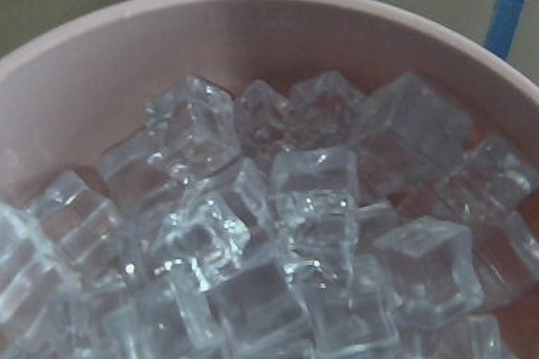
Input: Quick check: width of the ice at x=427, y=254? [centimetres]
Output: 2.4 centimetres
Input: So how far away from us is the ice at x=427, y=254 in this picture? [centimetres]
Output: 18.8 centimetres
